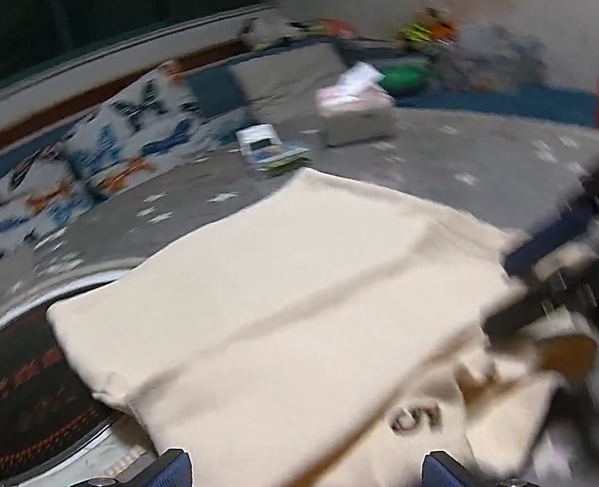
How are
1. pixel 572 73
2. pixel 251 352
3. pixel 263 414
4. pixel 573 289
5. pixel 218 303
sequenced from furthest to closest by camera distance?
1. pixel 572 73
2. pixel 218 303
3. pixel 251 352
4. pixel 263 414
5. pixel 573 289

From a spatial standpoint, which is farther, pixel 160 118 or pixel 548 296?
pixel 160 118

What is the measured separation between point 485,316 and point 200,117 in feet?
7.051

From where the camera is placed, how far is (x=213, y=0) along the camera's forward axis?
3.123 meters

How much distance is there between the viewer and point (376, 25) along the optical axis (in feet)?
8.959

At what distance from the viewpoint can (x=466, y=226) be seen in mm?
314

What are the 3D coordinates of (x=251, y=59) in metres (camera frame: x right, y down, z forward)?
(-0.234, -0.919, 2.410)

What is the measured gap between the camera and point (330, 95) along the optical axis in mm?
653

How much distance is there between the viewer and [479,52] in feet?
6.714

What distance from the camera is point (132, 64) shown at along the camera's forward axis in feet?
8.646

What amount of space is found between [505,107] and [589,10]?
660 mm

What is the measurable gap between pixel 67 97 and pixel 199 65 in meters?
0.734

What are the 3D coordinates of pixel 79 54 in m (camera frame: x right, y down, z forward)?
(-1.265, -1.151, 2.651)

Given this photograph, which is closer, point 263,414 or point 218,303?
point 263,414

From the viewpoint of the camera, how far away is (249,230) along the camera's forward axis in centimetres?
43.2

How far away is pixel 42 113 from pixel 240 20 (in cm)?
143.3

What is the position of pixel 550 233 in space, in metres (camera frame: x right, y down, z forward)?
(0.128, -0.009, 0.240)

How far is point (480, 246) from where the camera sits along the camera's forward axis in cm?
30.1

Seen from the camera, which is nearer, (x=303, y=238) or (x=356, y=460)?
(x=356, y=460)

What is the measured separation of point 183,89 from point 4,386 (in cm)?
203.4

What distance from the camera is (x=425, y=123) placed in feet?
2.157

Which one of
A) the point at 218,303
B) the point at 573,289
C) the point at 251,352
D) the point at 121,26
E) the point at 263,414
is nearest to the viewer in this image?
the point at 573,289

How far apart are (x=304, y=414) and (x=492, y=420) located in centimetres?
7.8
